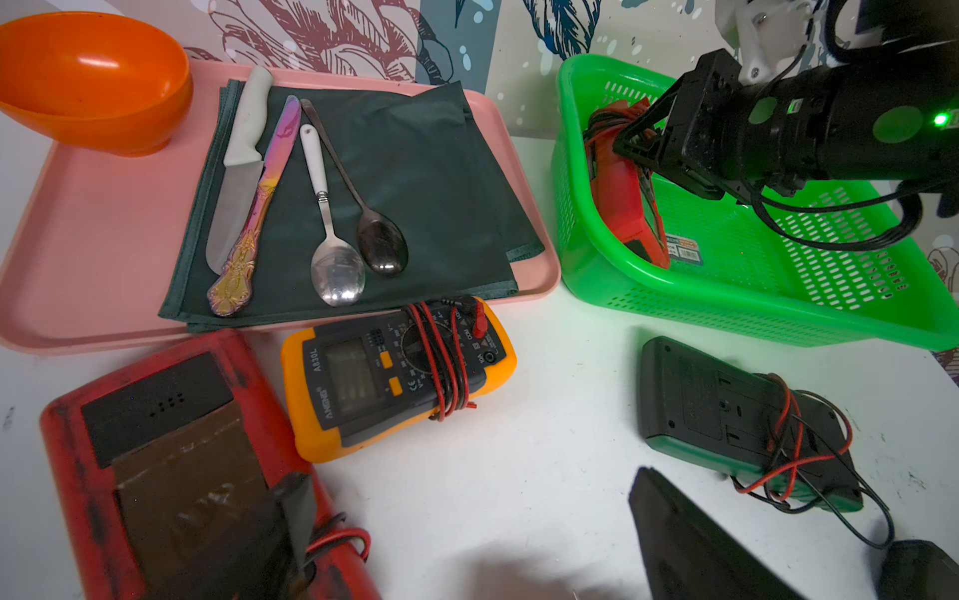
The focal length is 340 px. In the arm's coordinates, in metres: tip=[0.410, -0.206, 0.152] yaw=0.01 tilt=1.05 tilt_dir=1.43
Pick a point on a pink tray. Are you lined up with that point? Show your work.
Pink tray: at (104, 219)
Spot straight below the gripper: (415, 503)
Offset right in the picture ≈ -0.236 m
Offset up in the picture ≈ 0.160 m
Picture right, in the arm's axes = (cos(yaw), sin(yaw)) = (cos(0.01), sin(0.01)) = (1.000, 0.010)
Picture up, in the arm's axes = (-sin(yaw), cos(yaw)) = (-0.010, 1.000)
Move = offset right × picture right + offset up × picture up = -0.236 × (1.000, 0.010) + 0.160 × (-0.010, 1.000) = (-0.238, 0.158) m
Target = tip + move = (0.410, -0.206) + (-0.238, 0.158) = (0.172, -0.048) m
Length of the move = √((-0.238)² + 0.158²) = 0.286 m
Lined up (within 0.02 m)? 0.286 ≥ 0.02, so no
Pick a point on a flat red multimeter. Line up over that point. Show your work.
Flat red multimeter: at (157, 440)
Spot straight below the gripper: (415, 503)
Offset right in the picture ≈ -0.130 m
Offset up in the picture ≈ 0.022 m
Picture right, in the arm's axes = (cos(yaw), sin(yaw)) = (cos(0.01), sin(0.01)) = (1.000, 0.010)
Picture up, in the arm's axes = (-sin(yaw), cos(yaw)) = (-0.010, 1.000)
Move = offset right × picture right + offset up × picture up = -0.130 × (1.000, 0.010) + 0.022 × (-0.010, 1.000) = (-0.130, 0.021) m
Target = tip + move = (0.410, -0.206) + (-0.130, 0.021) = (0.280, -0.185) m
Length of the move = √((-0.130)² + 0.021²) = 0.132 m
Already lined up (within 0.02 m)? 0.132 ≥ 0.02, so no
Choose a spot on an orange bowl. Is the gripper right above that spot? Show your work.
Orange bowl: at (94, 79)
Spot straight below the gripper: (415, 503)
Offset right in the picture ≈ -0.273 m
Offset up in the picture ≈ 0.259 m
Picture right, in the arm's axes = (cos(yaw), sin(yaw)) = (cos(0.01), sin(0.01)) = (1.000, 0.010)
Picture up, in the arm's axes = (-sin(yaw), cos(yaw)) = (-0.010, 1.000)
Move = offset right × picture right + offset up × picture up = -0.273 × (1.000, 0.010) + 0.259 × (-0.010, 1.000) = (-0.276, 0.256) m
Target = tip + move = (0.410, -0.206) + (-0.276, 0.256) = (0.134, 0.050) m
Length of the move = √((-0.276)² + 0.256²) = 0.376 m
Lined up (within 0.02 m)? 0.376 ≥ 0.02, so no
